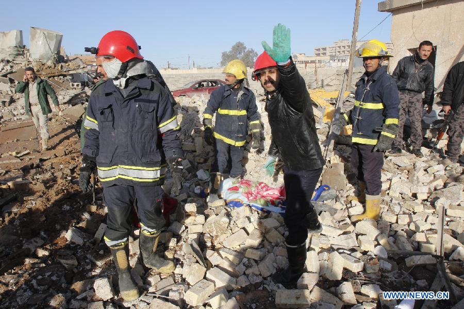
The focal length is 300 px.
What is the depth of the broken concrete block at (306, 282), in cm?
264.6
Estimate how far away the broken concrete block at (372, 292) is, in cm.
259.0
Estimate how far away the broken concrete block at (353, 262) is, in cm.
287.3
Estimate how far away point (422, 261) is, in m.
2.936
